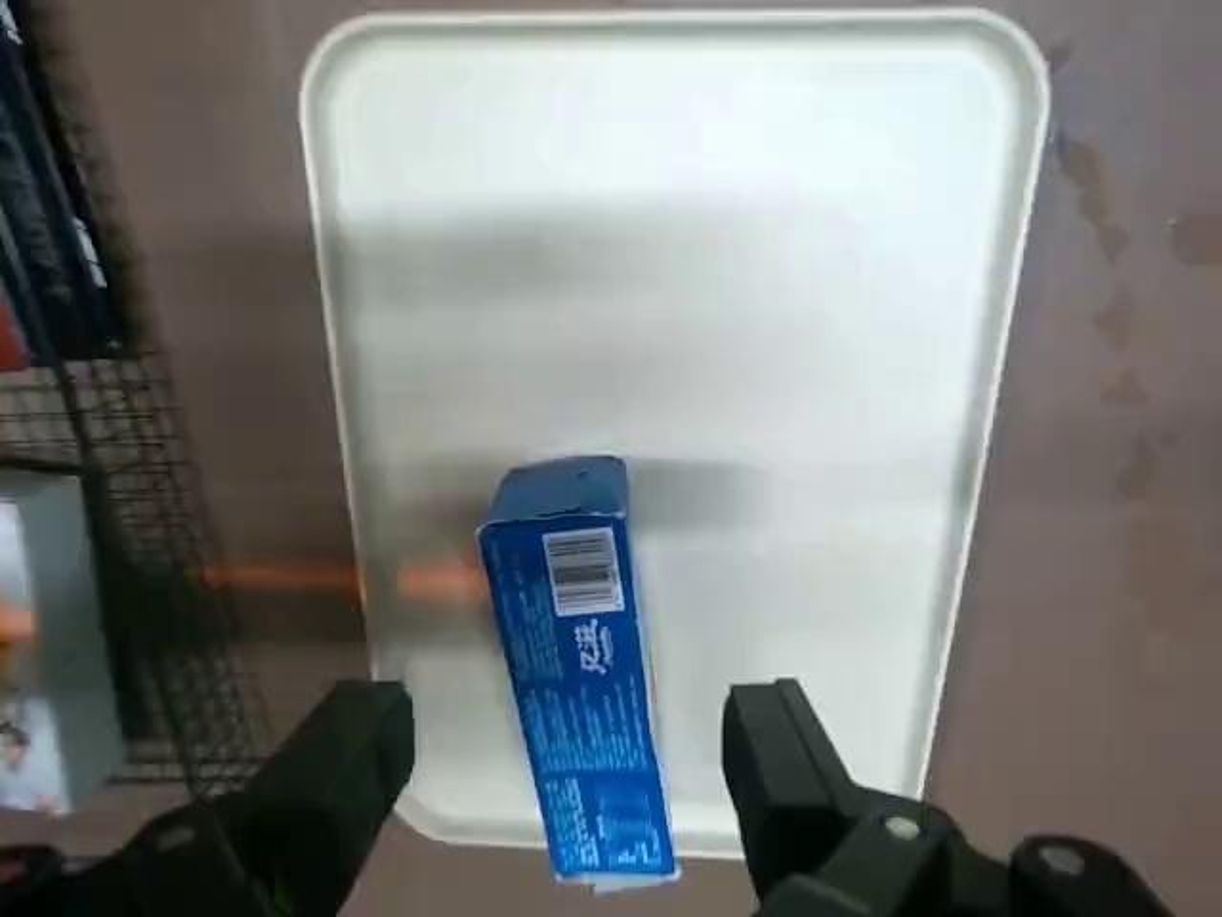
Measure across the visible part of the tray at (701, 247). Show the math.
Physical span: about 27.2 cm
Edge pixels: (342, 437), (987, 431)
Apparent span = sqrt((987 - 342)^2 + (437 - 431)^2) = 645 px
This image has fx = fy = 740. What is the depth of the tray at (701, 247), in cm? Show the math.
Depth = focal length * physical span / apparent span = 740 * 27.2 / 645 = 31.2 cm
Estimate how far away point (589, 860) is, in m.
0.321
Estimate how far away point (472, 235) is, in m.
0.290
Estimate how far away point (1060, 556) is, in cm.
32.4
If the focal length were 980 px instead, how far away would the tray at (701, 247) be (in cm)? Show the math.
Depth = focal length * physical span / apparent span = 980 * 27.2 / 645 = 41.3 cm
